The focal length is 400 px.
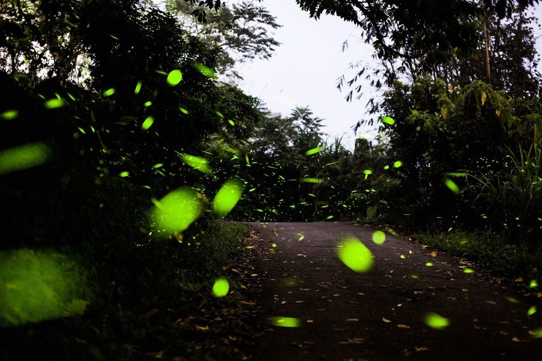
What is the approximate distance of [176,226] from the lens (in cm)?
525

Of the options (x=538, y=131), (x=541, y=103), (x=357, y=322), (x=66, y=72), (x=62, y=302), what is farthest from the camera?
(x=541, y=103)

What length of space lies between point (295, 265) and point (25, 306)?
408 cm

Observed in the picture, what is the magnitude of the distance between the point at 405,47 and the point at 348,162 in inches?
402

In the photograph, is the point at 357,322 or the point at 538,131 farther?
the point at 538,131

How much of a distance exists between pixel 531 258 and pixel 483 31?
11.2 metres

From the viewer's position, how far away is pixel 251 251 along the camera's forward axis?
742 centimetres

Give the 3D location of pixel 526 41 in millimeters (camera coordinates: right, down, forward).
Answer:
(9657, -5266, 15109)

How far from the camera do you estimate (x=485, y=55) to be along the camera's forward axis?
46.0 feet

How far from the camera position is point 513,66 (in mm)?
14766

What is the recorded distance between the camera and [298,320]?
3877 millimetres

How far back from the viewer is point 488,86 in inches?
332

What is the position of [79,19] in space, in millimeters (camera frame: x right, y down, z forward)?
(-2829, -2376, 5898)

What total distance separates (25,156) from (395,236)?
8052 mm

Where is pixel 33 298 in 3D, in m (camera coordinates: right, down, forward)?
(-1.78, 0.89, 2.99)

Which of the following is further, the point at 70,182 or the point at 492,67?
the point at 492,67

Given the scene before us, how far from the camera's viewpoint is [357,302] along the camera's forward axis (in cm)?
445

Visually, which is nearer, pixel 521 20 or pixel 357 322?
pixel 357 322

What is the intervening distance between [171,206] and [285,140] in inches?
496

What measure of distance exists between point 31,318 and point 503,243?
23.2 feet

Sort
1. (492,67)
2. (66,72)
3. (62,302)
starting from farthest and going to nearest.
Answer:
(492,67)
(66,72)
(62,302)

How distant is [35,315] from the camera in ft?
9.45

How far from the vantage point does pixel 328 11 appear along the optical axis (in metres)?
6.50
